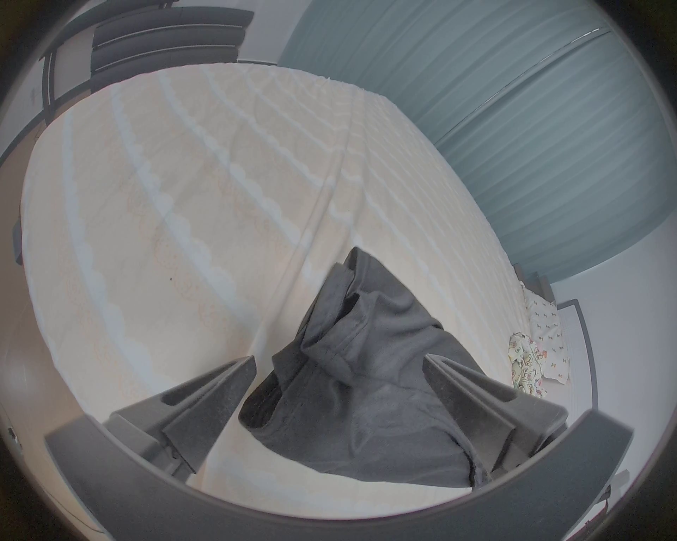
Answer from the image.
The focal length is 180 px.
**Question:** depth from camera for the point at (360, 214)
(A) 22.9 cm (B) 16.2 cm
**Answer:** (A) 22.9 cm

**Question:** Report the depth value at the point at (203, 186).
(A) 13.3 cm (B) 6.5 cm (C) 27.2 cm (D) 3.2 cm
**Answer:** (A) 13.3 cm

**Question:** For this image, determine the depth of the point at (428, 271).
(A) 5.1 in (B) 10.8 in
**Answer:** (B) 10.8 in

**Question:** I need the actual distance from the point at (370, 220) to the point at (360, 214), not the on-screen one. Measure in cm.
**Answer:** 1.6 cm

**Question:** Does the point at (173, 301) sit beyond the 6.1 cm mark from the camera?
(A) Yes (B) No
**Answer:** (A) Yes

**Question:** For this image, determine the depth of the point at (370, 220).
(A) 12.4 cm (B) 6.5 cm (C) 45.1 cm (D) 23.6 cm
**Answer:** (D) 23.6 cm

